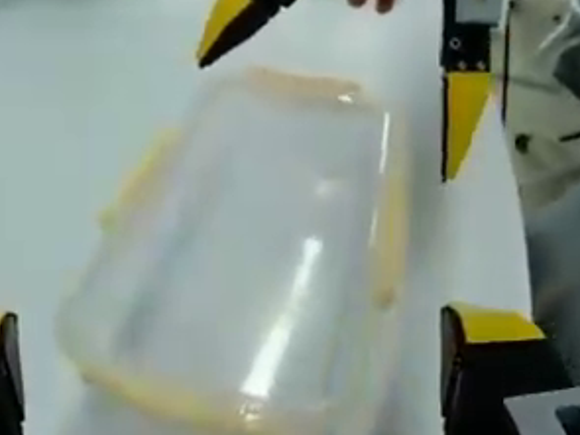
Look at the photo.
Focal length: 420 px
<question>Is it the case that the surface at (510, 138) is closer to the camera than the surface at (276, 176)? True or false?</question>
<answer>false</answer>
<question>What is the distance between the camera and the surface at (476, 105)? Answer in cm. Digits only.</question>
<answer>16.9</answer>
<question>How far into the scene is the surface at (85, 394), counting from the camera? Answer in cm. Digits only.</question>
<answer>17.6</answer>
